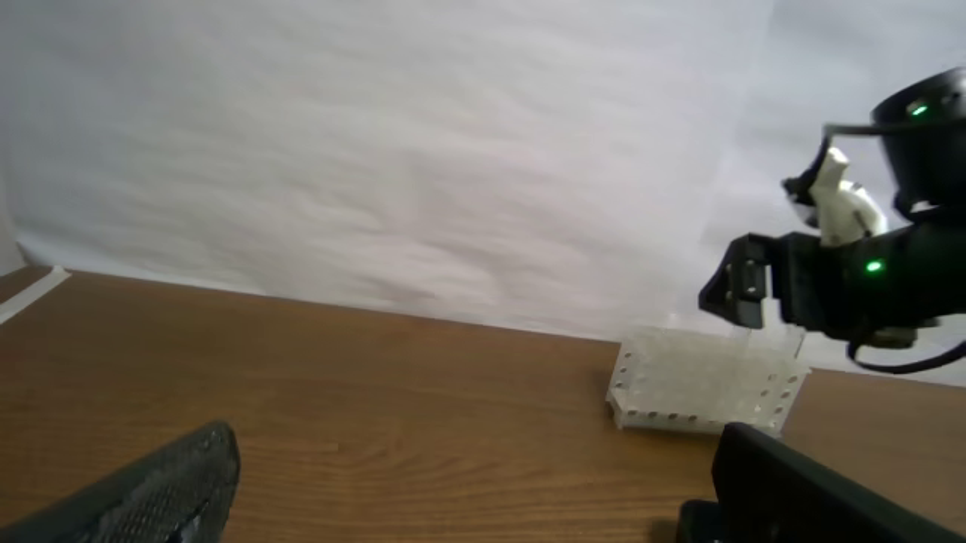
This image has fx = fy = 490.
In reality, the white perforated plastic test-tube rack is 0.103 m wide.
Judging from the image, the white perforated plastic test-tube rack is about 0.191 m long.
The camera's distance to the white perforated plastic test-tube rack comes out to 0.495 m.
